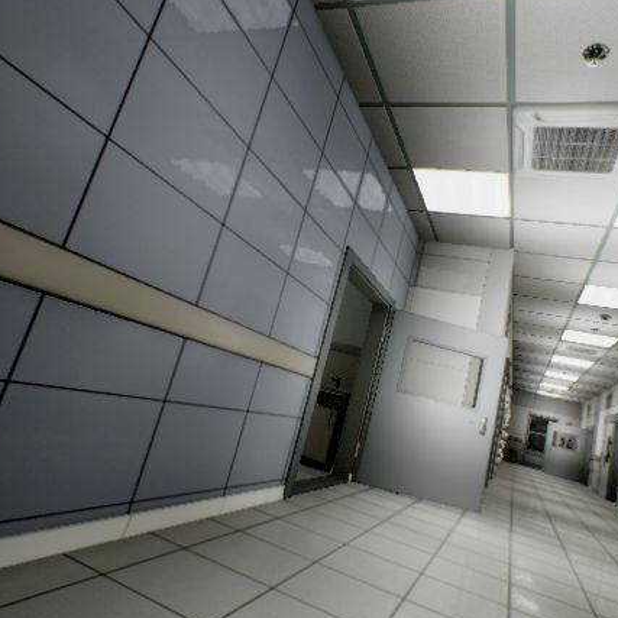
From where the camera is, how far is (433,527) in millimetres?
4074

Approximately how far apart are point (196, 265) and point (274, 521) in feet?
5.90

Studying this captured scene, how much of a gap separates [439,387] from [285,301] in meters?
3.33

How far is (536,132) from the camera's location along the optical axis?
347 cm

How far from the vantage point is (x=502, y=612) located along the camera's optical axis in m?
2.47

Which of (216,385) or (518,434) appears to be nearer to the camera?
(216,385)

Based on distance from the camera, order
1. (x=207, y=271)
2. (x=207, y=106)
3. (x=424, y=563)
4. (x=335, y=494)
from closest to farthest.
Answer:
(x=207, y=106)
(x=207, y=271)
(x=424, y=563)
(x=335, y=494)

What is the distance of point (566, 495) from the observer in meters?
10.6

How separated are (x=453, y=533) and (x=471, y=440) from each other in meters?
1.48

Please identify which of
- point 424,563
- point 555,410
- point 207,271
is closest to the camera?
point 207,271

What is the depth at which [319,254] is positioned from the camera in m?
3.71

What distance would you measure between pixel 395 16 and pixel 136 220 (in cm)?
215

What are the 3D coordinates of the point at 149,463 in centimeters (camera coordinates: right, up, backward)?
(-78, -77, -243)

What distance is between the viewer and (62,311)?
186cm

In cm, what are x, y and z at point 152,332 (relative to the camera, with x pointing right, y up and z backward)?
(-73, -10, -228)

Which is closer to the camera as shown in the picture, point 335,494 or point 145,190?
point 145,190

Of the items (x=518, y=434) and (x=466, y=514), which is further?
(x=518, y=434)

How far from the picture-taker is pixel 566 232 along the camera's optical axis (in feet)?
16.5

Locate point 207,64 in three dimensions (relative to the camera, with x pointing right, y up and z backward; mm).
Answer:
(-491, 1207, -2273)

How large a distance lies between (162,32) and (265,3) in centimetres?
87

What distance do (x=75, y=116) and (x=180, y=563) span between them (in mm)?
1914

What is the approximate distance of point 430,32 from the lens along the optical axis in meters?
2.92

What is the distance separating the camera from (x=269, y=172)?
2.90 meters
